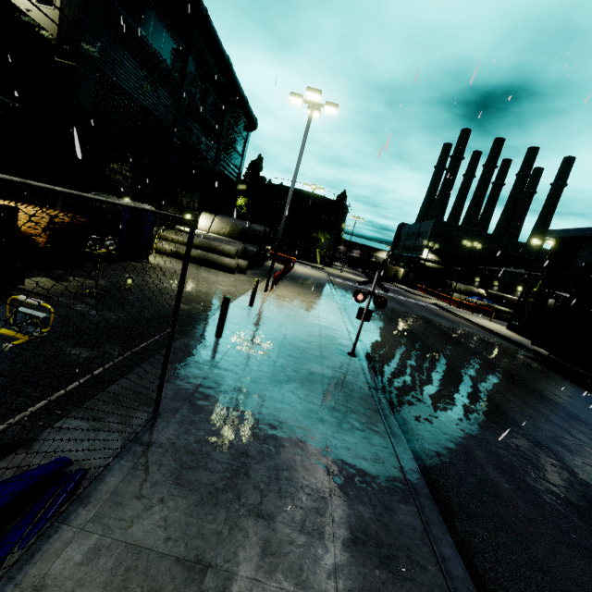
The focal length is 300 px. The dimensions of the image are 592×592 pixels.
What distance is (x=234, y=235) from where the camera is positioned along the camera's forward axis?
999 inches

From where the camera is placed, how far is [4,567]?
7.48 ft

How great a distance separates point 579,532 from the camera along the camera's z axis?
4930 millimetres

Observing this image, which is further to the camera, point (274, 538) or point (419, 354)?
point (419, 354)

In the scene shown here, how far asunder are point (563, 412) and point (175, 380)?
13.4 m

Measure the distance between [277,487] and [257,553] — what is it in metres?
0.88

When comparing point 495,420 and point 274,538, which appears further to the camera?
point 495,420

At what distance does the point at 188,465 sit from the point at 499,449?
704 cm

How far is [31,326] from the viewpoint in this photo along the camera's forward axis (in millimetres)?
3262

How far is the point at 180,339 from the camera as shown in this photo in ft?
24.5

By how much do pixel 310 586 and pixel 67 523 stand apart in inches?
93.8

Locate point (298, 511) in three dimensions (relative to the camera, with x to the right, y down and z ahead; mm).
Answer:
(28, 2610, 3592)

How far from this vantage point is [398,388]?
8.78m

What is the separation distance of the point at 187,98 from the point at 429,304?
34840 mm

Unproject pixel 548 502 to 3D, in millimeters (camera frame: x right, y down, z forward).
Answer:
(4654, 3817, 5465)

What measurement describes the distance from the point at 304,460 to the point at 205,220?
24.0 m

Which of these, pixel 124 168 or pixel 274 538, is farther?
pixel 124 168

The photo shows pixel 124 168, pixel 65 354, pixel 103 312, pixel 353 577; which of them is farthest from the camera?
pixel 124 168

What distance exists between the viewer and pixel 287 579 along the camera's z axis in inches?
112

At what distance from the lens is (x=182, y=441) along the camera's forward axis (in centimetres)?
417

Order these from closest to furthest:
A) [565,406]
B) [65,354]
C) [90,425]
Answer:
[90,425] < [65,354] < [565,406]

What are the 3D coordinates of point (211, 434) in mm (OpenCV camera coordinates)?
(-1277, 2086, 4465)

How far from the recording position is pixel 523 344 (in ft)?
77.3
